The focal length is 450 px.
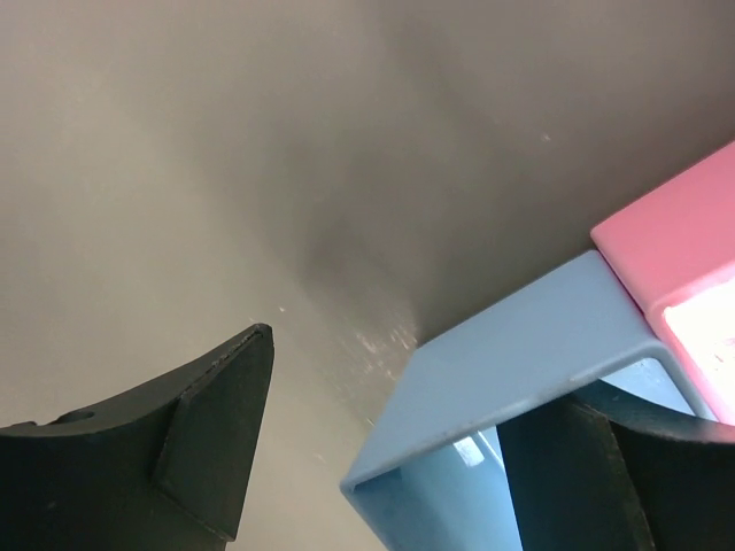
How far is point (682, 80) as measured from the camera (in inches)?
4.76

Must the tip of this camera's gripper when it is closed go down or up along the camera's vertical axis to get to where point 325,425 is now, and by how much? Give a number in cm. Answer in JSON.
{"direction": "down", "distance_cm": 4.2}

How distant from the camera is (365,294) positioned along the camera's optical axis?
163mm

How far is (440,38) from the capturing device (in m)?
0.13

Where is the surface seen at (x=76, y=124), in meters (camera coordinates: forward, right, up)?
(0.175, -0.117, 0.060)

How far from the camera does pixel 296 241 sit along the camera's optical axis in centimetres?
16.4

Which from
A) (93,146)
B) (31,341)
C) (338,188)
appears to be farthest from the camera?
(31,341)

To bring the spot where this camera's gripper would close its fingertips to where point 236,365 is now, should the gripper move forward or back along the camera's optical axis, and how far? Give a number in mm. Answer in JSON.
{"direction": "back", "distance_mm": 35}

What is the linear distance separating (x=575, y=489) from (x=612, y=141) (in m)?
0.10

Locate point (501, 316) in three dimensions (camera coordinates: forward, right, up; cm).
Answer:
(13.7, 3.9, -1.2)

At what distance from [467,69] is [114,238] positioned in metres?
0.15

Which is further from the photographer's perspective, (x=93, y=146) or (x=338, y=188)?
(x=93, y=146)

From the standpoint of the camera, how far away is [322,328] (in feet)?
0.56

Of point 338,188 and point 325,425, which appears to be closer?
point 338,188

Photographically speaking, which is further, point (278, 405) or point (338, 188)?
point (278, 405)

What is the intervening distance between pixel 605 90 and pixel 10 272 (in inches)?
9.99

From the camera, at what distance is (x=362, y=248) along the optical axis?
15.8 centimetres

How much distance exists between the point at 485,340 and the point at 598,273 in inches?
1.40

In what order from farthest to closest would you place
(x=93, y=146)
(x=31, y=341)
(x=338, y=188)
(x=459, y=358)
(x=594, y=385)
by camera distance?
1. (x=31, y=341)
2. (x=93, y=146)
3. (x=338, y=188)
4. (x=459, y=358)
5. (x=594, y=385)

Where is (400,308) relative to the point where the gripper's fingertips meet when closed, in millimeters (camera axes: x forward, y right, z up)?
(12, 9, 8)

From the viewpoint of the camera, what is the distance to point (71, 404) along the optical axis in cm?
22.1

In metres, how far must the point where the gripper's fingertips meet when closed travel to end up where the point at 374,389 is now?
0.03

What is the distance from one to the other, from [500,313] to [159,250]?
0.443ft

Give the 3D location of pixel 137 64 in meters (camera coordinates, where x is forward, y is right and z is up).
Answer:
(0.161, -0.086, 0.077)

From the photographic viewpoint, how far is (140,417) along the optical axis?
74 millimetres

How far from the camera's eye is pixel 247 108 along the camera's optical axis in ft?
0.51

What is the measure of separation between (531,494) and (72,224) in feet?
0.66
